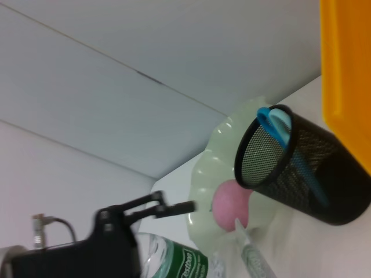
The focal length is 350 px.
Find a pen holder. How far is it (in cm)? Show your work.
Position in the image: (301, 168)
Edge pixels: (290, 207), (324, 129)
Apparent size = sqrt((324 - 290)**2 + (207 - 129)**2) = 85 px
Physical size ~ 7.6 cm
Distance = focal length * physical size / apparent size = 350 * 7.6 / 85 = 31.3 cm
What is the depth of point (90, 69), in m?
0.592
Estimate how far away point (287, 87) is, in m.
0.514
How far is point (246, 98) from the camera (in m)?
0.561
